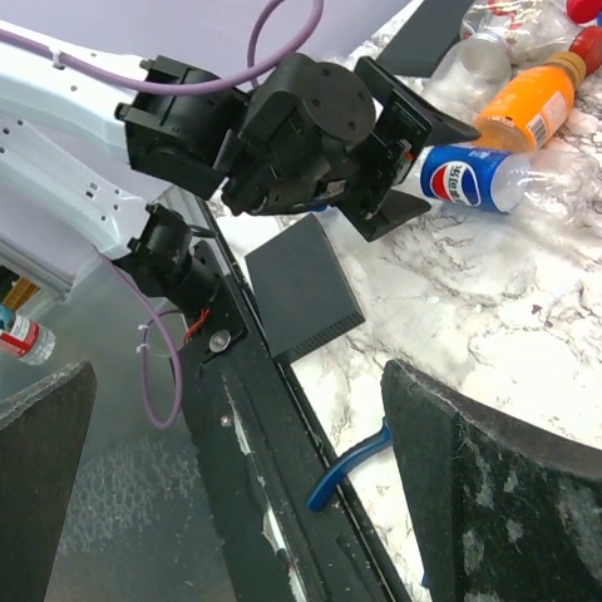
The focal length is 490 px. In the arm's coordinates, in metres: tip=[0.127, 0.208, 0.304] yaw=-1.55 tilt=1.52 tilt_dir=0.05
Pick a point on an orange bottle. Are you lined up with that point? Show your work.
Orange bottle: pixel (532, 107)
Where the gripper would land, going straight down: (475, 539)
Error right in the image ≈ 0.153 m
Error up in the image ≈ 0.323 m
Image right, in the arm's axes = (cos(yaw), sin(yaw)) = (cos(-1.55), sin(-1.55)) = (0.021, -1.000)
Image up, in the arm's axes = (-sin(yaw), cos(yaw)) = (1.000, 0.021)
Move = error right × image right + error up × image up = 0.153 × (0.021, -1.000) + 0.323 × (1.000, 0.021) = (0.326, -0.146) m
New position = tip + move = (0.127, 0.208) + (0.326, -0.146) = (0.453, 0.062) m
Distance to move = √(0.326² + (-0.146)²) = 0.357 m
Lined up (within 0.02 m)? 0.357 ≥ 0.02, so no
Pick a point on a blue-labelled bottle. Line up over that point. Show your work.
Blue-labelled bottle: pixel (468, 176)
Where the gripper would land, going straight down: (475, 539)
Error right in the image ≈ 0.084 m
Error up in the image ≈ 0.275 m
Image right, in the arm's axes = (cos(yaw), sin(yaw)) = (cos(-1.55), sin(-1.55)) = (0.021, -1.000)
Image up, in the arm's axes = (-sin(yaw), cos(yaw)) = (1.000, 0.021)
Move = error right × image right + error up × image up = 0.084 × (0.021, -1.000) + 0.275 × (1.000, 0.021) = (0.277, -0.078) m
New position = tip + move = (0.127, 0.208) + (0.277, -0.078) = (0.404, 0.130) m
Distance to move = √(0.277² + (-0.078)²) = 0.288 m
Lined up to begin with (within 0.02 m)? 0.288 ≥ 0.02, so no
